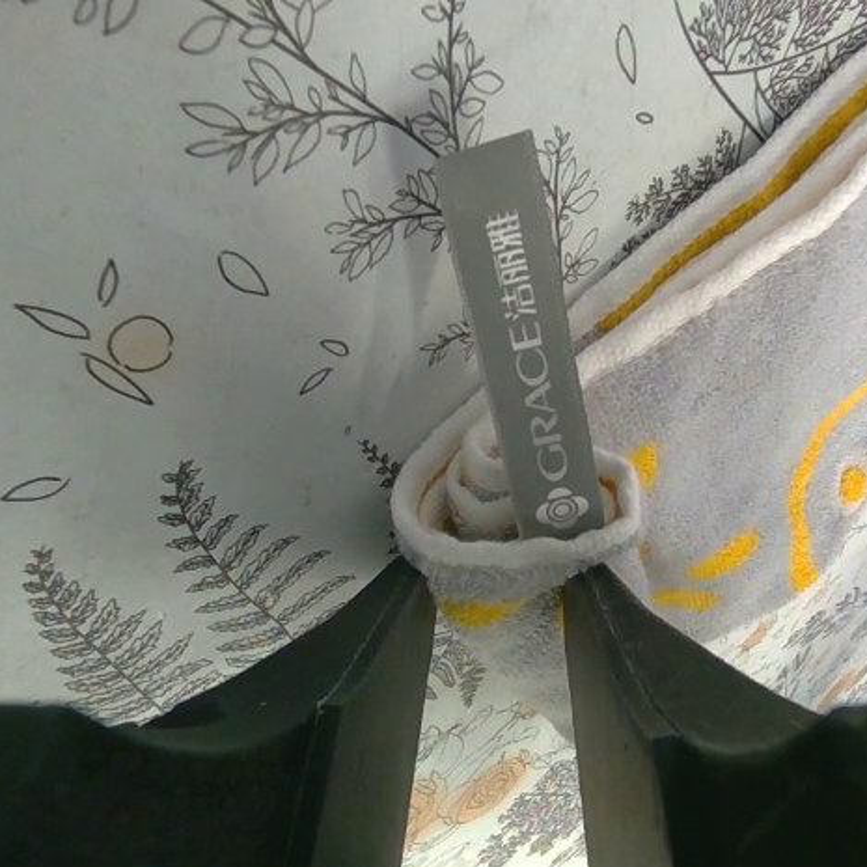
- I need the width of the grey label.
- 12 mm
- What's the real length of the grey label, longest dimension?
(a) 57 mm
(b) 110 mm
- (a)
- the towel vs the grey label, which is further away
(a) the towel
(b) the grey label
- (a)
